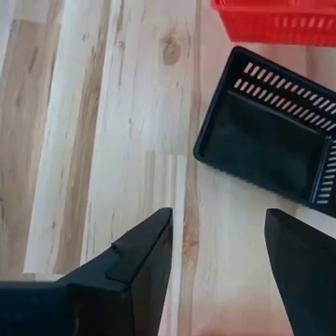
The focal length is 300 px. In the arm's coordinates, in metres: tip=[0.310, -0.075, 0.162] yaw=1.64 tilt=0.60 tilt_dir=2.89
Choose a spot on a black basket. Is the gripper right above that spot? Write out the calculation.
Black basket: at (284, 140)
Where the gripper would land: (169, 232)
Gap right in the image: about 0.122 m
Gap up in the image: about 0.096 m
Image right, in the arm's axes = (cos(yaw), sin(yaw)) = (cos(1.64), sin(1.64)) = (-0.069, 0.998)
Image up, in the arm's axes = (-sin(yaw), cos(yaw)) = (-0.998, -0.069)
Move = gap right * image right + gap up * image up = 0.122 * (-0.069, 0.998) + 0.096 * (-0.998, -0.069) = (-0.104, 0.115) m
Target = tip + move = (0.310, -0.075) + (-0.104, 0.115) = (0.206, 0.040) m
Distance to move = sqrt((-0.104)^2 + 0.115^2) = 0.155 m
Lined up (within 0.02 m)? 0.155 >= 0.02, so no
